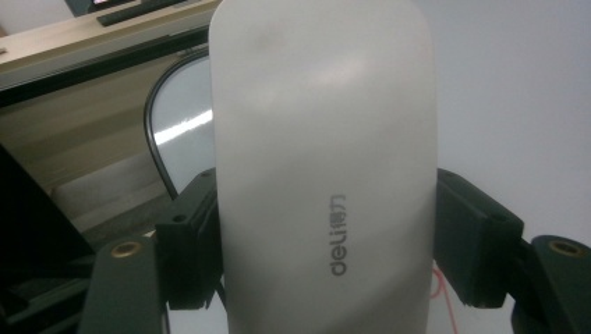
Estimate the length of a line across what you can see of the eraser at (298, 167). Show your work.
Actual span ≈ 5.9 cm
Edge pixels: (216, 167), (436, 167)
Span in pixels = 436 − 216 = 220 px
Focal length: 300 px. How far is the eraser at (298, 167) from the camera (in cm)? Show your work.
Depth = focal length × actual span / span in pixels = 300 × 5.9 / 220 = 8.0 cm
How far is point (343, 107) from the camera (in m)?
0.076
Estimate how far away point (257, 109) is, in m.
0.076
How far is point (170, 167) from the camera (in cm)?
13.8
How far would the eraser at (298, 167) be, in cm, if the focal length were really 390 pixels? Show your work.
Depth = focal length × actual span / span in pixels = 390 × 5.9 / 220 = 10.5 cm
